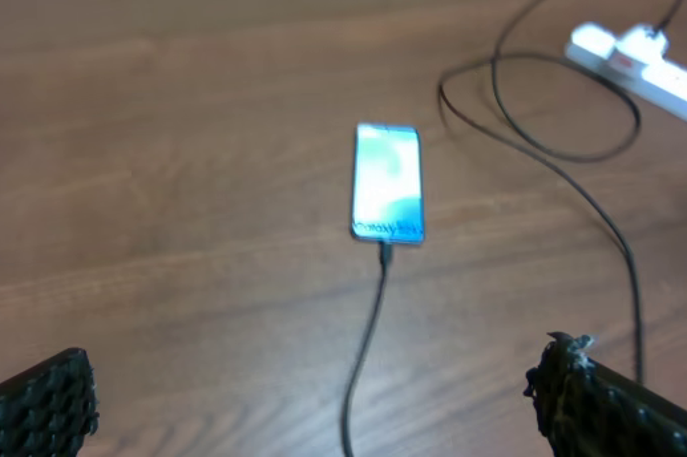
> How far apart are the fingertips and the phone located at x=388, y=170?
417 mm
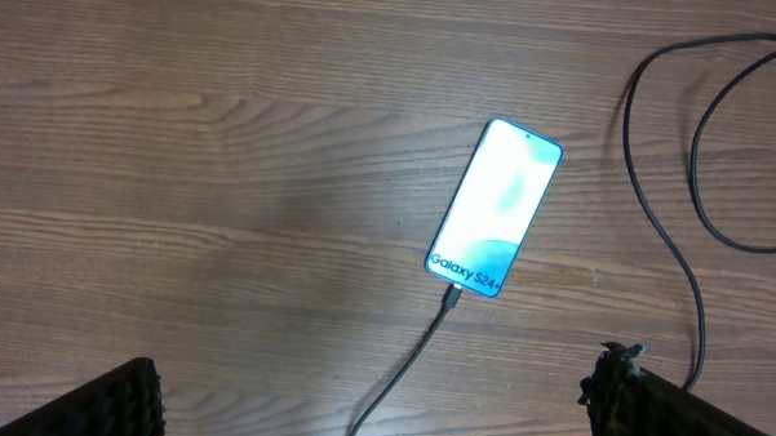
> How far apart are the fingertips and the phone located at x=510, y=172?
337 mm
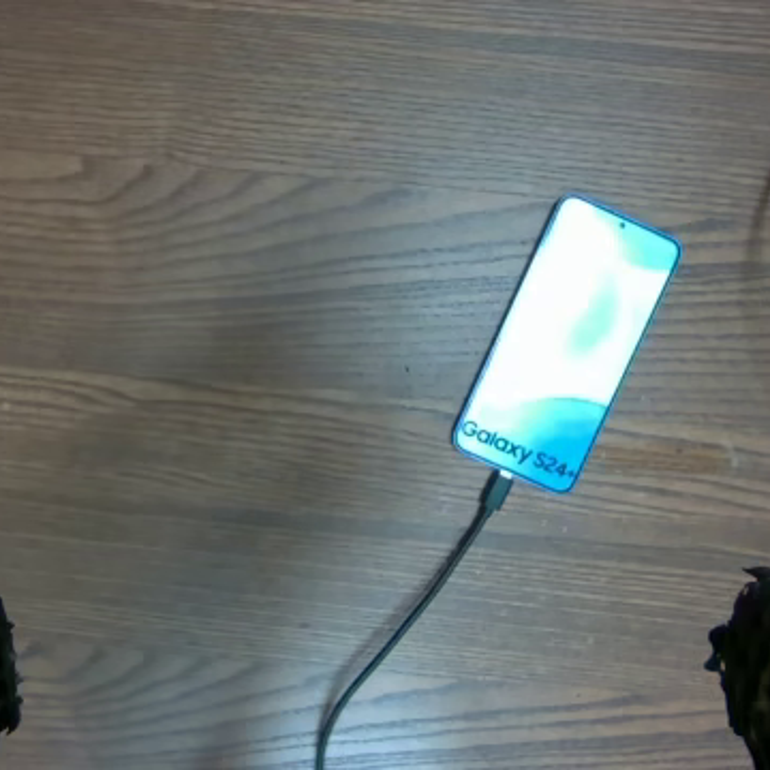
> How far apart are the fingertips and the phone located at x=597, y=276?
339 mm
